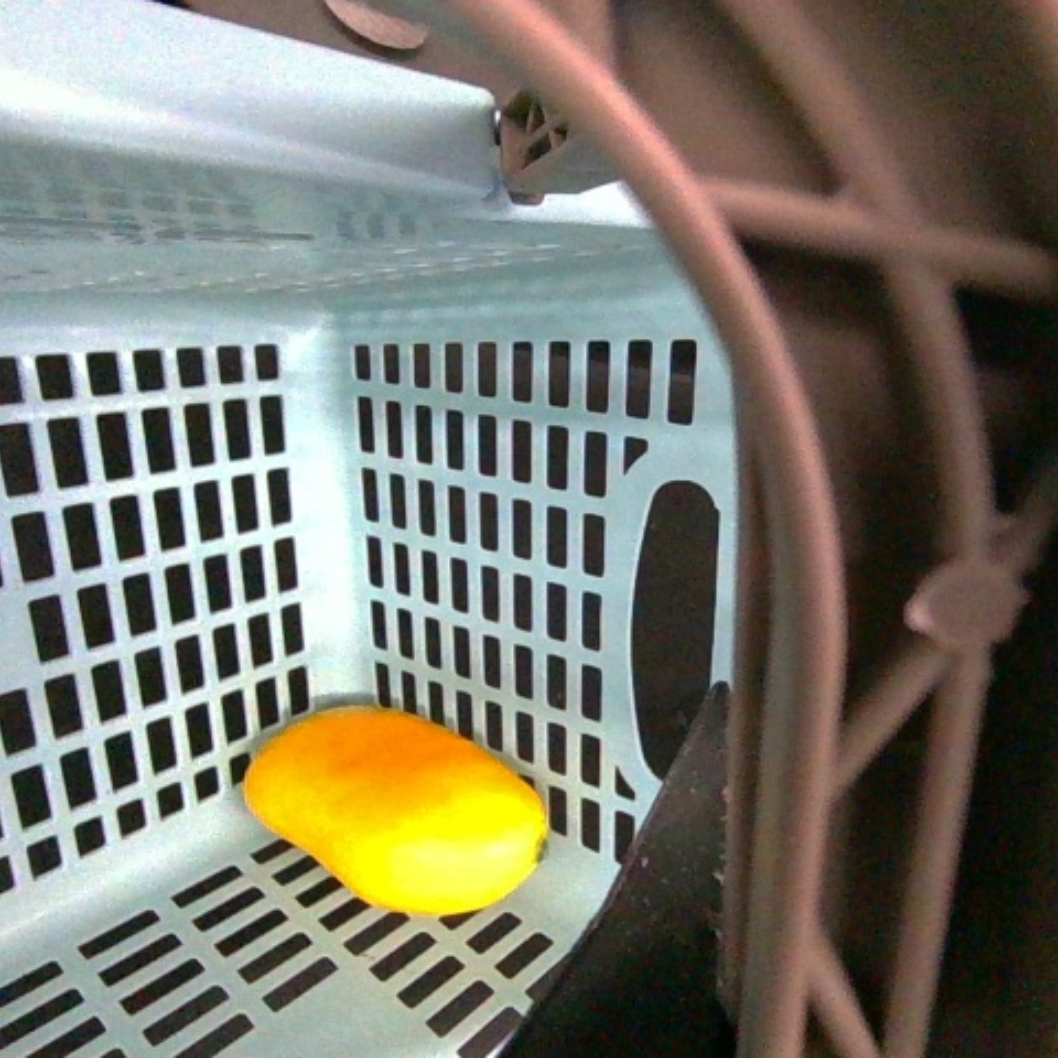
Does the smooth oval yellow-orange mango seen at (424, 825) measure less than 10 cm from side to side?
Yes
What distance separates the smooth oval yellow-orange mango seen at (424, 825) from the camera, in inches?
Approximately 11.3 in
